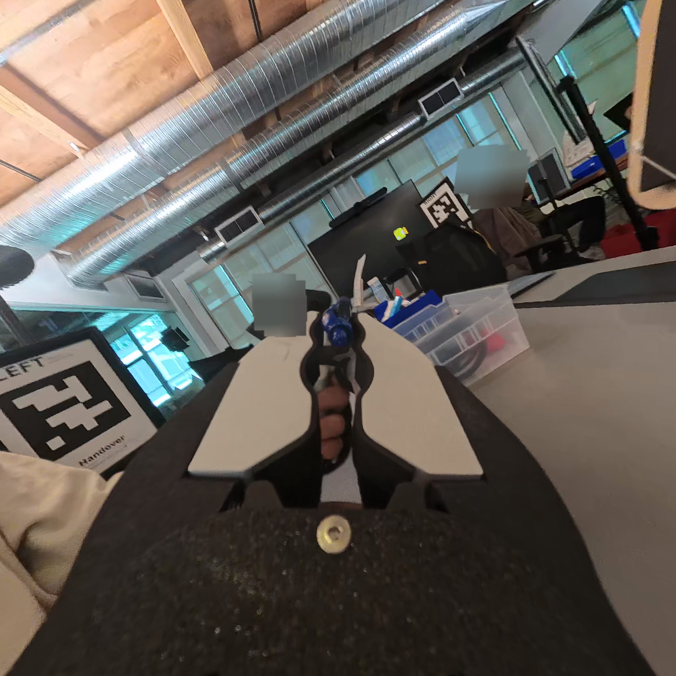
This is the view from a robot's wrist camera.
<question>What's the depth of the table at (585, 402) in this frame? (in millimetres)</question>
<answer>About 271 millimetres.</answer>
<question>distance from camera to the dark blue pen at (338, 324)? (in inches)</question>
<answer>Depth: 4.5 inches.</answer>
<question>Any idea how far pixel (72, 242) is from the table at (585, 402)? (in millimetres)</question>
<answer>Estimated: 4773 millimetres.</answer>
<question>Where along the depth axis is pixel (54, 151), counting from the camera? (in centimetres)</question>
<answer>About 255.4 centimetres from the camera.</answer>
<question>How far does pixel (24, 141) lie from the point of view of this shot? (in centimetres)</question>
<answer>Roughly 235.4 centimetres from the viewpoint.</answer>
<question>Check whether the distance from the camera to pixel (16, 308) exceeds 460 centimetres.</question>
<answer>no</answer>
